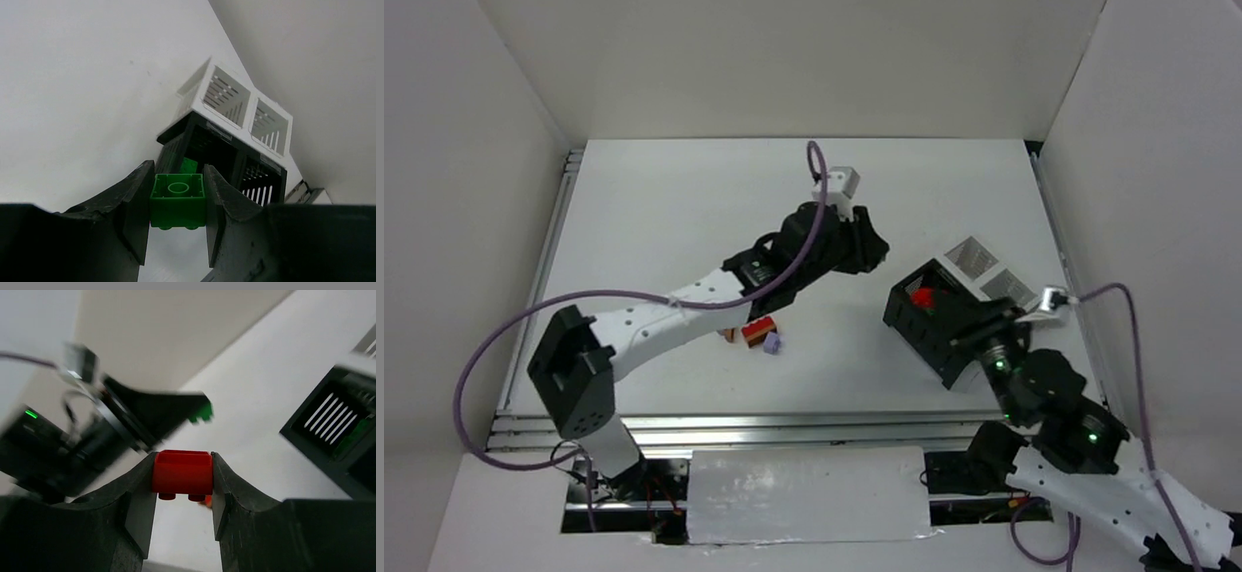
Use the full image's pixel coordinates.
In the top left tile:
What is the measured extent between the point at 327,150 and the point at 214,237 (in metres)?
0.585

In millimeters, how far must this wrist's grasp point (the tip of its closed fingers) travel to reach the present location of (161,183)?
14

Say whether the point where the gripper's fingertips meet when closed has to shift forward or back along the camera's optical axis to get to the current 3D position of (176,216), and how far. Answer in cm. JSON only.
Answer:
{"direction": "back", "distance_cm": 2.2}

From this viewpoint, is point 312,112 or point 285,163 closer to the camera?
point 285,163

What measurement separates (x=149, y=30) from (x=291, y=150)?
1.531ft

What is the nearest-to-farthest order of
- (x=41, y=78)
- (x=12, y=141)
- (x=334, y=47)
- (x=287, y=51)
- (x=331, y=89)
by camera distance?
(x=12, y=141) → (x=41, y=78) → (x=334, y=47) → (x=331, y=89) → (x=287, y=51)

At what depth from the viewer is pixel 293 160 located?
0.584 m

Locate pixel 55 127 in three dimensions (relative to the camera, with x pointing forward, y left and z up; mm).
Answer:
(339, 196, 24)

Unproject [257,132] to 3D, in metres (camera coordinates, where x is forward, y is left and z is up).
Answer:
(0.456, -0.137, 0.021)

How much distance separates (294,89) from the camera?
1.858 ft

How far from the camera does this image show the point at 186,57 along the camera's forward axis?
0.502 m

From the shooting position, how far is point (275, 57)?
1.869 feet

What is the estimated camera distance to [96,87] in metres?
0.385

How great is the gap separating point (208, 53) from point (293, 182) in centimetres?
37.4

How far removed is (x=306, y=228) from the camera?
0.031 m

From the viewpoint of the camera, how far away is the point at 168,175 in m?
0.148

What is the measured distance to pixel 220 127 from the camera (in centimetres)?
32.4

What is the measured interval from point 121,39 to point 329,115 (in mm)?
481

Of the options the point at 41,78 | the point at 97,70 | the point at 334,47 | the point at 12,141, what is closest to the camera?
the point at 12,141

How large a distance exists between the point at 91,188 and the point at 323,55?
52.5cm

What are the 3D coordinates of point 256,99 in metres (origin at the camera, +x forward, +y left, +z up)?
(0.377, -0.112, 0.072)

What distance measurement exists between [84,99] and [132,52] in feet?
0.452

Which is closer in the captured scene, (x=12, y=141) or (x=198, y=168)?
(x=12, y=141)

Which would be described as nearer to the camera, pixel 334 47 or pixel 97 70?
pixel 97 70

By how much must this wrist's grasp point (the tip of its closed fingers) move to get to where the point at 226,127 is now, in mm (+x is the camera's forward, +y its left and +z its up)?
(178, -61, 39)

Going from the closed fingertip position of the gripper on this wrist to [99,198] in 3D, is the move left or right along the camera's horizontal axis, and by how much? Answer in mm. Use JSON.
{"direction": "left", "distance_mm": 28}

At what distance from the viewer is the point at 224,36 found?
586mm
